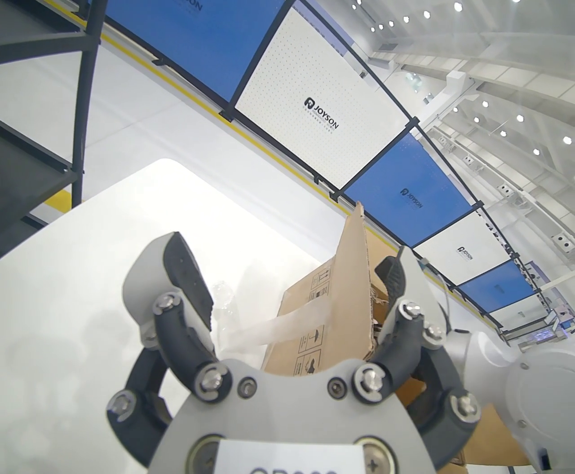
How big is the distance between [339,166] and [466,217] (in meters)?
1.90

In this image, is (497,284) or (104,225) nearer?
(104,225)

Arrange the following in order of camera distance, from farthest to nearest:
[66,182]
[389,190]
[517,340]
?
[517,340], [389,190], [66,182]

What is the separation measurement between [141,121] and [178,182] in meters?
1.34

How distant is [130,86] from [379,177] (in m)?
2.47

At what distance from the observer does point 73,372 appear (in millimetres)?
216

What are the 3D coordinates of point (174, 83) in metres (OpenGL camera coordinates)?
(-1.092, 1.412, -1.879)

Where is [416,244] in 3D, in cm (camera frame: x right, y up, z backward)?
(184.0, -11.3, -318.6)

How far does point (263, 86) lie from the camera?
195.1 cm

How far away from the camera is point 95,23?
0.32 meters

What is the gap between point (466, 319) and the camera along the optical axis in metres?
3.39

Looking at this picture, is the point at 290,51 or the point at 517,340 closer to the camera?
the point at 290,51

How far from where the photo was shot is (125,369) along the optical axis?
0.817ft

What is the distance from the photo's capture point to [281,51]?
69.40 inches

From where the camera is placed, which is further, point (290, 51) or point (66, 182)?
point (290, 51)

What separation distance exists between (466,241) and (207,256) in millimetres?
3778

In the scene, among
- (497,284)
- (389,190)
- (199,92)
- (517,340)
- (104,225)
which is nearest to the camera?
(104,225)

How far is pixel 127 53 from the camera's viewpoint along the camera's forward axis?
169.2 centimetres

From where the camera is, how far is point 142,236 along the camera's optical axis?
35.6 centimetres

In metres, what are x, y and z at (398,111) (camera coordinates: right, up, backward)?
(1.019, 1.217, -2.028)

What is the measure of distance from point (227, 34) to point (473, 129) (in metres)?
7.57

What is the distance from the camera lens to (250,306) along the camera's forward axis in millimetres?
411

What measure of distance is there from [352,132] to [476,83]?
20.839 ft
